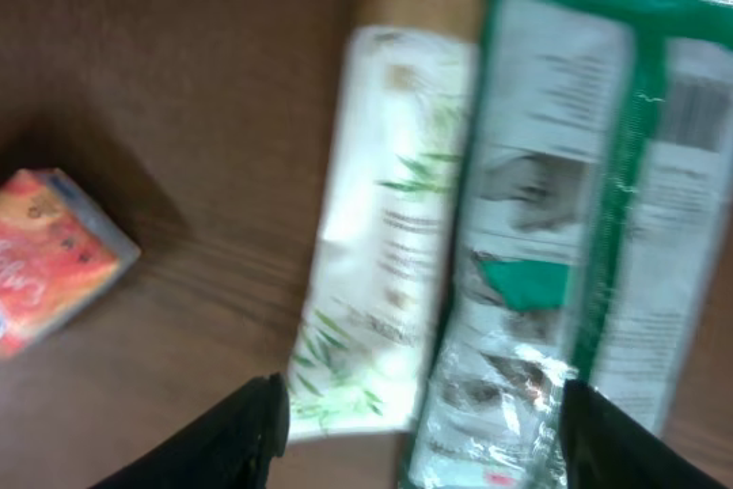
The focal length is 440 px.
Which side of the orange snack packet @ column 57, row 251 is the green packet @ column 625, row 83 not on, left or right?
left
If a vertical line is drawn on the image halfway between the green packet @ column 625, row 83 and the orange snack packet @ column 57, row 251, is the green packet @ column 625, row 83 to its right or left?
right
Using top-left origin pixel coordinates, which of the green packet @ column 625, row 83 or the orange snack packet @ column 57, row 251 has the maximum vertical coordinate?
the orange snack packet
